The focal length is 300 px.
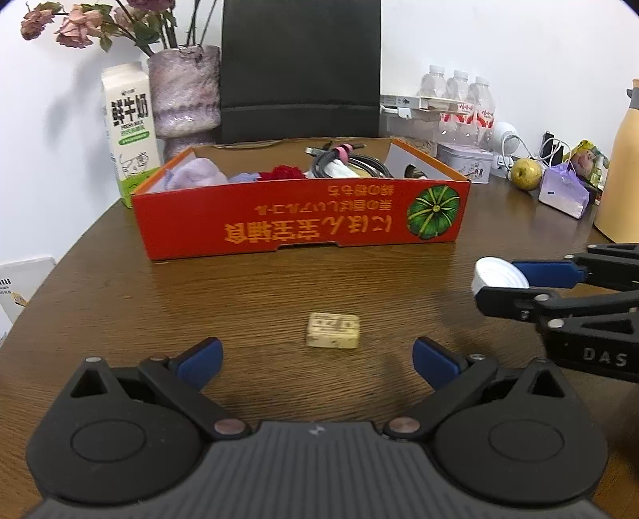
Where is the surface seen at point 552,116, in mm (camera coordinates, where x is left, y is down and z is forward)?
(-658, -420, 559)

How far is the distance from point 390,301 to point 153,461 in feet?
0.65

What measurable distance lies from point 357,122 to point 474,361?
43.2 centimetres

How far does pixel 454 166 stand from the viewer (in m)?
0.48

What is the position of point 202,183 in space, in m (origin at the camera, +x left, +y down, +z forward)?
(0.111, -0.080, 0.264)

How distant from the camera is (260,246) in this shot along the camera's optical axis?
27.0 centimetres

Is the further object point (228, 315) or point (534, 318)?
point (228, 315)

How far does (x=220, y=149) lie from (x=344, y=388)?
0.39 metres

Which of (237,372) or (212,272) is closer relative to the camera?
(237,372)

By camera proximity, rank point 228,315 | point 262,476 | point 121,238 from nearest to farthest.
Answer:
point 262,476, point 228,315, point 121,238

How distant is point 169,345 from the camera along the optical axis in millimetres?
179

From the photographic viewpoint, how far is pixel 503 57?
471 millimetres

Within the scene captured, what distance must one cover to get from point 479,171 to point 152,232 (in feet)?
1.78

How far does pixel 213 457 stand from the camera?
47 mm

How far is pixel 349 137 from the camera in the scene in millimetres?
433

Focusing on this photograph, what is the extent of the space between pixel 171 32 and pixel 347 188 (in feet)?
1.25

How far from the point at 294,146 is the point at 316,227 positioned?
0.733ft

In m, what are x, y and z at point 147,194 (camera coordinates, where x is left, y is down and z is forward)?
(0.148, -0.063, 0.224)

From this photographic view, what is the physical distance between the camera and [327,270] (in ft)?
0.83

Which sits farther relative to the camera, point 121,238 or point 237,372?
point 121,238

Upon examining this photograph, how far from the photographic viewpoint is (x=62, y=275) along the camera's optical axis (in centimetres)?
24.4

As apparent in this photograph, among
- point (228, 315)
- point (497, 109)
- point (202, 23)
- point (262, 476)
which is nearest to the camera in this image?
point (262, 476)

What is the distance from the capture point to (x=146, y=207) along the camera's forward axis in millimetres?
228
